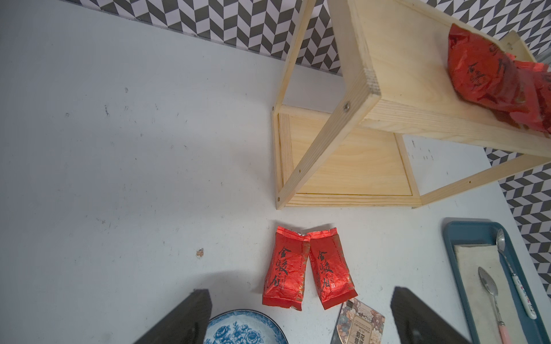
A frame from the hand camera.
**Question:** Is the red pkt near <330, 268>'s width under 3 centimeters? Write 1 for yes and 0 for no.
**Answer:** 0

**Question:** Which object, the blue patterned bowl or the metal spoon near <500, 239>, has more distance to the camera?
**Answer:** metal spoon

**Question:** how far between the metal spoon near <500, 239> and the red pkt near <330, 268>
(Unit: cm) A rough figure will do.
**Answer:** 46

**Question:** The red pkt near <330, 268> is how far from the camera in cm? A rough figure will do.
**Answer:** 29

